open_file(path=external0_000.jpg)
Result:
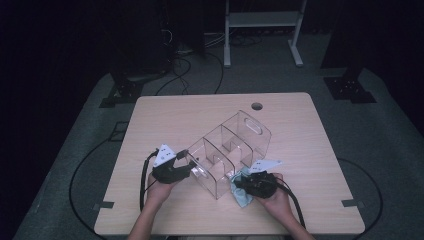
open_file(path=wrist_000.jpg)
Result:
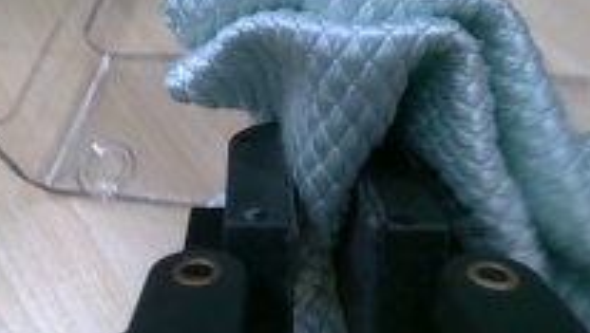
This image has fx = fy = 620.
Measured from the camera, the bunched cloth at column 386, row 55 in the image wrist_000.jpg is 8.2 cm away.
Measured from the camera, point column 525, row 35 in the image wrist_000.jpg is 8.8 cm away.
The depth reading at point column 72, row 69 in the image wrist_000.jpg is 18.1 cm.
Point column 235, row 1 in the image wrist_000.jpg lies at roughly 9.1 cm from the camera.
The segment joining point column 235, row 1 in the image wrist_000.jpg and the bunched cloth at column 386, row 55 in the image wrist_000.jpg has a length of 2.5 cm.
